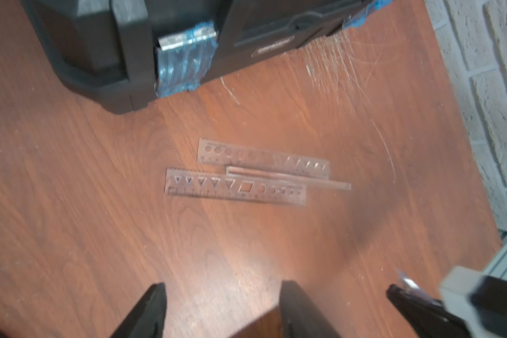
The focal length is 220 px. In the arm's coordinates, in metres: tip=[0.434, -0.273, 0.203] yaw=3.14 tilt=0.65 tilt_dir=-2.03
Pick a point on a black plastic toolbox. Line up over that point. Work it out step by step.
Black plastic toolbox: at (188, 17)
Spot straight below the gripper: (178, 222)
Gap right in the picture ~ -0.012 m, ignoring height (the point only appears right of the landing spot because of the viewpoint)
Gap up in the picture ~ 0.146 m
Picture right, in the arm's axes = (cos(yaw), sin(yaw)) = (cos(3.14), sin(3.14)) = (-1.000, 0.002)
Picture up, in the arm's axes = (-sin(yaw), cos(yaw)) = (-0.002, -1.000)
Move = gap right * picture right + gap up * picture up = -0.012 * (-1.000, 0.002) + 0.146 * (-0.002, -1.000) = (0.012, -0.146) m
Target = tip + move = (0.434, -0.273) + (0.012, -0.146) = (0.446, -0.419) m
Length of the move = sqrt(0.012**2 + (-0.146)**2) = 0.146 m
Lined up before moving (within 0.02 m)? 0.146 >= 0.02, so no
